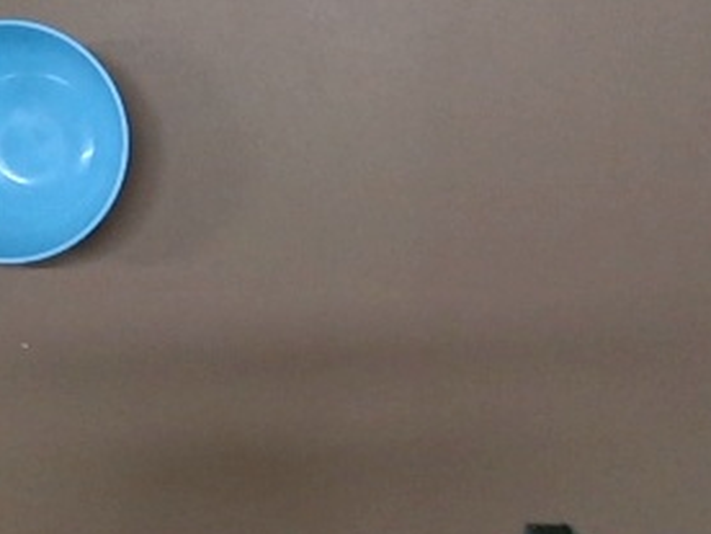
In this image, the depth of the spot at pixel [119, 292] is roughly 59.4 cm.
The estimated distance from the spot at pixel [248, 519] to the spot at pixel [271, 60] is 27.5 cm.
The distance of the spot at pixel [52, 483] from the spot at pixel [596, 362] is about 33.4 cm.
